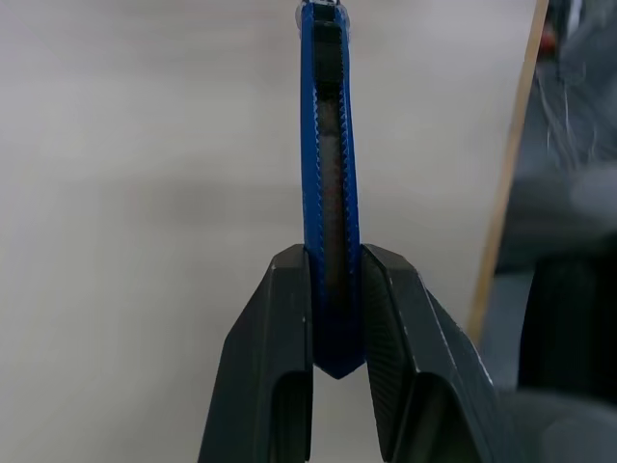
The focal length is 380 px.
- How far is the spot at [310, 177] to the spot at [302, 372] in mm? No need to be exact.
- about 52 mm
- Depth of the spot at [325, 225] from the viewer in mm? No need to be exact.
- about 93 mm
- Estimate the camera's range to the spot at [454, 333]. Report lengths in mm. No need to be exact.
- about 65 mm
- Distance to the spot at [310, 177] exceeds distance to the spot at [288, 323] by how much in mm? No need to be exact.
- about 31 mm
